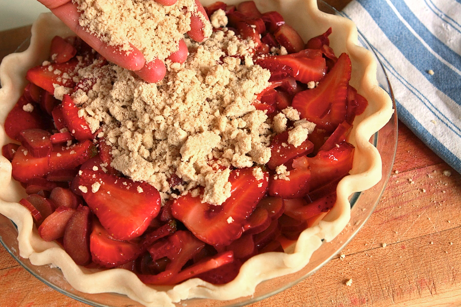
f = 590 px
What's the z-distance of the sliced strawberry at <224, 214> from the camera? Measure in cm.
33.7 centimeters.
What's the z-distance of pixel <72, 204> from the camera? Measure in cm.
35.2 centimeters.
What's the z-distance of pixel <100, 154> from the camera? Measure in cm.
35.9 centimeters.
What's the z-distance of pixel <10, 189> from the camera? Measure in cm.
36.2 centimeters.
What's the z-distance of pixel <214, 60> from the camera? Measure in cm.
36.7 centimeters.
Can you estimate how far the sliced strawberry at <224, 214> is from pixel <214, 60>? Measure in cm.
9.8 centimeters.
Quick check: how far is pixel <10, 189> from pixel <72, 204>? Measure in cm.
4.3 centimeters.
